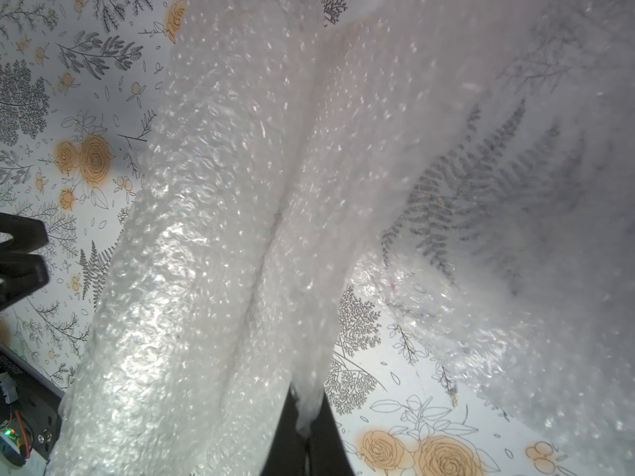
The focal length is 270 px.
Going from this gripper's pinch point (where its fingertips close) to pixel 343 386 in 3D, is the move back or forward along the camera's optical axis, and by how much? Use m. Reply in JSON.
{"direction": "forward", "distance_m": 0.095}

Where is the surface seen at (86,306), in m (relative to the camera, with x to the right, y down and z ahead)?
(-0.240, 0.067, 0.262)

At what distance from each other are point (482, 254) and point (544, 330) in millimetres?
49

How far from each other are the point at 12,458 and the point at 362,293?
46.0 centimetres

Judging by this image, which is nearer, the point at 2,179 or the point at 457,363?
the point at 457,363

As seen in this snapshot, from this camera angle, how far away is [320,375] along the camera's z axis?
175 mm

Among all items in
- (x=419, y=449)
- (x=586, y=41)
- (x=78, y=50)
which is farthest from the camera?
(x=78, y=50)

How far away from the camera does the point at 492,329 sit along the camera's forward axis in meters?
0.16

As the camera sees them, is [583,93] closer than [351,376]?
Yes

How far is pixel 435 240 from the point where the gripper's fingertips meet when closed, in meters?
0.11

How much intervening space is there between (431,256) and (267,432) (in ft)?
0.45

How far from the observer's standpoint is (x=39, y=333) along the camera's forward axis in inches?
11.36

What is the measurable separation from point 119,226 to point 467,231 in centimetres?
28.3

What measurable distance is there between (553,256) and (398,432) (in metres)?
0.14

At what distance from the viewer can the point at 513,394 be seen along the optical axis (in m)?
0.16

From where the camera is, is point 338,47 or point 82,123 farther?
point 82,123

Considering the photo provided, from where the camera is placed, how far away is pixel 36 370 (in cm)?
29.7

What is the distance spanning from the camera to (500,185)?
0.504ft

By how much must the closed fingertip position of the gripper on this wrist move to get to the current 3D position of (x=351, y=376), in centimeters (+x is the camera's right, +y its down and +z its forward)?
(2.8, 3.9, 9.2)

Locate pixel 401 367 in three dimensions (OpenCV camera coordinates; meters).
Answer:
(0.054, 0.079, 0.178)

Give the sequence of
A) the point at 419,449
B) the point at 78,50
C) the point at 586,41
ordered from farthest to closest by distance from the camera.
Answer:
the point at 78,50 > the point at 419,449 > the point at 586,41

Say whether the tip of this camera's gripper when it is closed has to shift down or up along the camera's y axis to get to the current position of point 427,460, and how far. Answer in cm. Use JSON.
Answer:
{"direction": "down", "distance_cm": 8.5}

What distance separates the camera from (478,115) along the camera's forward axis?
0.15 m

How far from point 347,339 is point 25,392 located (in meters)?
0.39

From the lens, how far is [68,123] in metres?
0.25

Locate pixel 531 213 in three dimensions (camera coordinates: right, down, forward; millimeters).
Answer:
(115, -12, 151)

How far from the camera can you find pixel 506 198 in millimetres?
153
